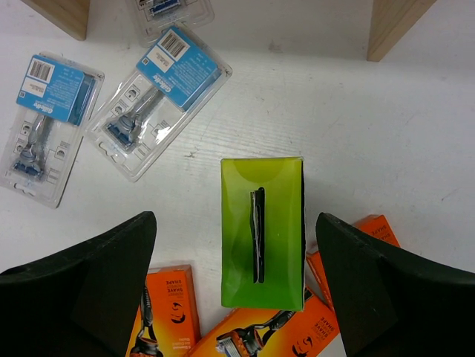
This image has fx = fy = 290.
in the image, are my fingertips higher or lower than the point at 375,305 Higher.
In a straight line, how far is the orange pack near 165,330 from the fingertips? Approx. 27.8cm.
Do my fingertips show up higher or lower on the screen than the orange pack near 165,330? Higher.
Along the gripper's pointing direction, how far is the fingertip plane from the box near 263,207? Approx. 2.1cm.
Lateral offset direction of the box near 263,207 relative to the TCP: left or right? Right.
